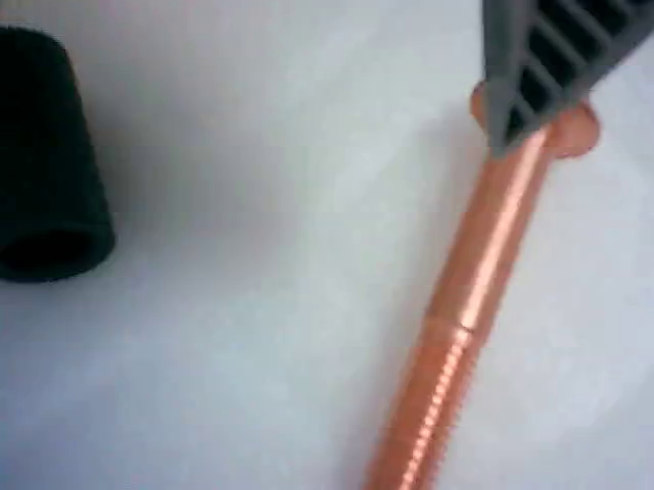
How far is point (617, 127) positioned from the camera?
0.149 m

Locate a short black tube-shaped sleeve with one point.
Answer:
(45, 153)
